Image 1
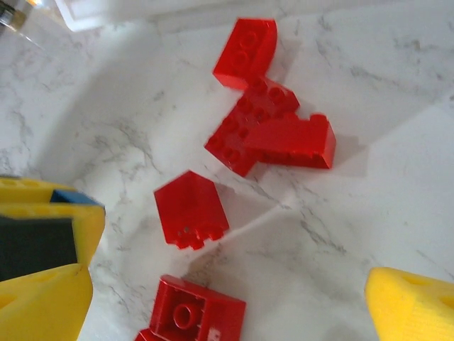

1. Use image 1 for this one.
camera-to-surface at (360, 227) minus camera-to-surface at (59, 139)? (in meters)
-0.169
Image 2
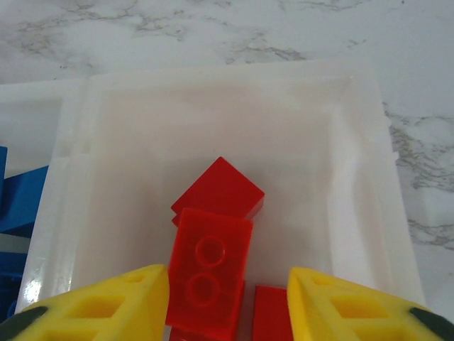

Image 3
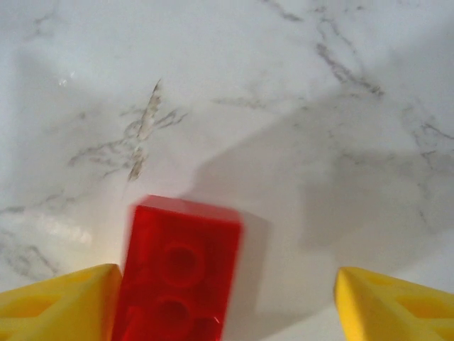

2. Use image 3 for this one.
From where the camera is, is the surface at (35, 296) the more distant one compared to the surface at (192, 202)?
No
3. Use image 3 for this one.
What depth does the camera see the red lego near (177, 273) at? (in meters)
0.081
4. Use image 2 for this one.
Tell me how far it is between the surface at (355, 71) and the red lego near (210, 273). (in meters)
0.099
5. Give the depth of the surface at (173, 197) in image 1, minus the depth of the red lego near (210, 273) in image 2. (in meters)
0.071
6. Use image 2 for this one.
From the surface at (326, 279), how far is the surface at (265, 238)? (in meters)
0.087
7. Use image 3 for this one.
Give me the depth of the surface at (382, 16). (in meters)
0.097
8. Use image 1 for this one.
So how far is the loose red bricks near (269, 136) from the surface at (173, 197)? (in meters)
0.073
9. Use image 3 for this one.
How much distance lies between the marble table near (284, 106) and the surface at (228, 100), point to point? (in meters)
0.020
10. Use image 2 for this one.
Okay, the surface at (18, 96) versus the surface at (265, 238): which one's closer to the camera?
surface at (18, 96)
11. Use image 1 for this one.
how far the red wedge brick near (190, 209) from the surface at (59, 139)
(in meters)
0.237
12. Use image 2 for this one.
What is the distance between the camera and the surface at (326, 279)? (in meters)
0.080
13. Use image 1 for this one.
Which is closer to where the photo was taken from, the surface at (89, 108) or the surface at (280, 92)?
surface at (280, 92)
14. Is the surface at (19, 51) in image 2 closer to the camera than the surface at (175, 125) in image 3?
No
